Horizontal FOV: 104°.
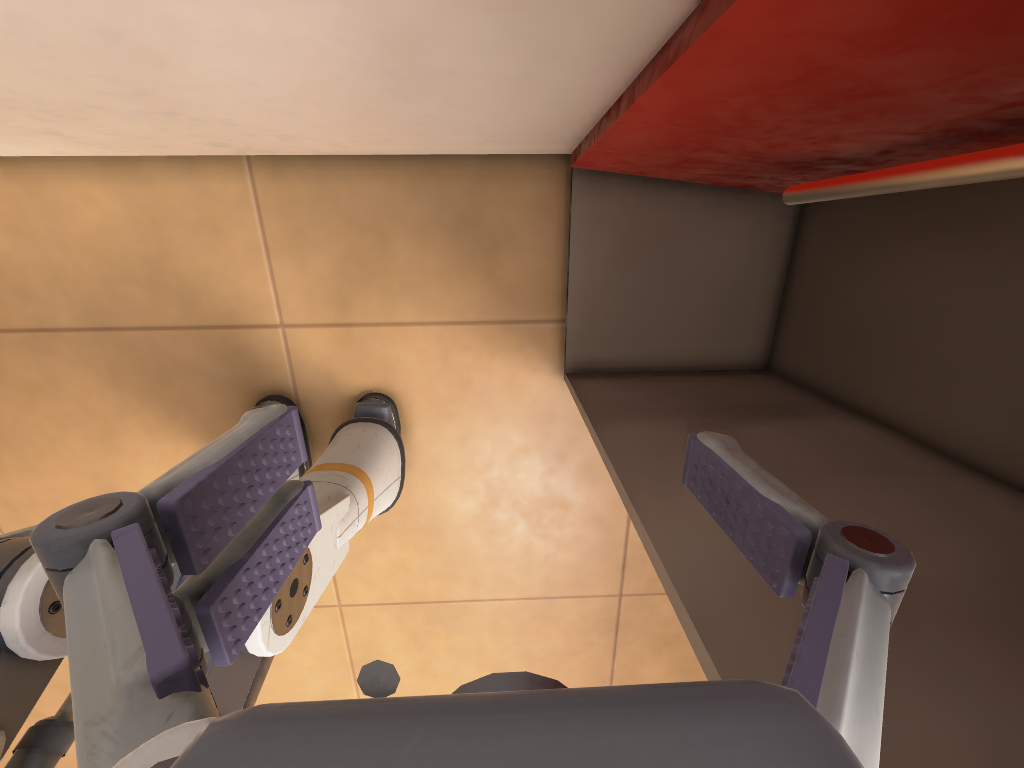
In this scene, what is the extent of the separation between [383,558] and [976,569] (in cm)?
82.2

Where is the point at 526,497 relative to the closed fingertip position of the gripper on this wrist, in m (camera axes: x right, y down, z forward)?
(0.032, 0.194, 0.645)

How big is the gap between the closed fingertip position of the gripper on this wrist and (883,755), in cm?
21.9

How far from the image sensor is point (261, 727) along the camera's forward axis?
1.8cm

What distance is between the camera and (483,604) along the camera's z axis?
86.4 cm

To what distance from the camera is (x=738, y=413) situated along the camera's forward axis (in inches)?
20.27

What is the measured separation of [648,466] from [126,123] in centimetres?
61.9

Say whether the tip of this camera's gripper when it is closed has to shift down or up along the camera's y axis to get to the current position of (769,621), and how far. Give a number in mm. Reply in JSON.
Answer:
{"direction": "down", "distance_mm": 114}

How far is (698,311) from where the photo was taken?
648 millimetres

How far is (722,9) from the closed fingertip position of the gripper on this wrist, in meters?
0.224

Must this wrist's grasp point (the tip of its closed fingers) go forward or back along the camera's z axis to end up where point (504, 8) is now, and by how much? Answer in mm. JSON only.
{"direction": "forward", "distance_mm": 77}

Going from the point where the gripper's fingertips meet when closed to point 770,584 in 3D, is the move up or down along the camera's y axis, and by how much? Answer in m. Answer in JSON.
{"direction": "down", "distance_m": 0.020}

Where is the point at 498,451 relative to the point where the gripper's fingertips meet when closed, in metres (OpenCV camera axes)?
(-0.021, 0.099, 0.609)

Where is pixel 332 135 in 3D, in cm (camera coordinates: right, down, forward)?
(-20.2, -27.9, 45.1)

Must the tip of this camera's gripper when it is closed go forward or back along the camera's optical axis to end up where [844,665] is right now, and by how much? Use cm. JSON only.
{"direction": "back", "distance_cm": 7.2}

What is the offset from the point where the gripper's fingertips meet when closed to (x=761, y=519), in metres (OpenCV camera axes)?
(0.063, 0.007, -0.035)

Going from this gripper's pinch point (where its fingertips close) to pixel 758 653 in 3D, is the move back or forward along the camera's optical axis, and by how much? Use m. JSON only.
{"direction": "forward", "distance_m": 0.088}

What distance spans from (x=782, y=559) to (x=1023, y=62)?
0.936 ft

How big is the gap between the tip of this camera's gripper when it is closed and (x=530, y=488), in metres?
0.663

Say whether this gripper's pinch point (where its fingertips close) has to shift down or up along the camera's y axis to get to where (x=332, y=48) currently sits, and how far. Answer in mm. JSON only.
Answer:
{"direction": "up", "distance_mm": 233}
